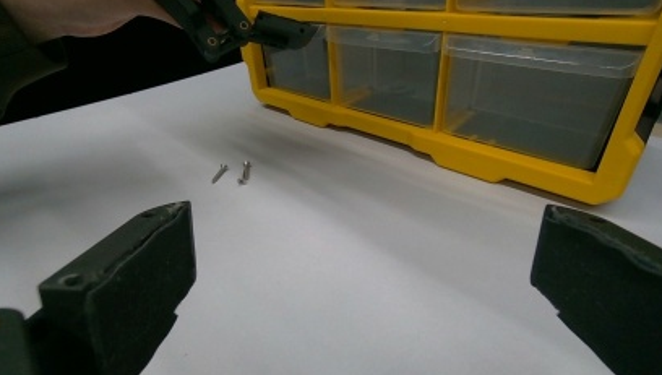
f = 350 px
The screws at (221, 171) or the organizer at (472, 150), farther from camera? screws
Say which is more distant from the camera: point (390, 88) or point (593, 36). point (390, 88)
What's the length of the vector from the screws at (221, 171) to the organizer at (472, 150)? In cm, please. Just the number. 21.6
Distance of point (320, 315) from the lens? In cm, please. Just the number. 18.7
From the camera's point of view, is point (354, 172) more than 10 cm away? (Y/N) Y
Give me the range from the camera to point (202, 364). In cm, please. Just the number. 17.0
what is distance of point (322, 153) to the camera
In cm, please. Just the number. 34.0
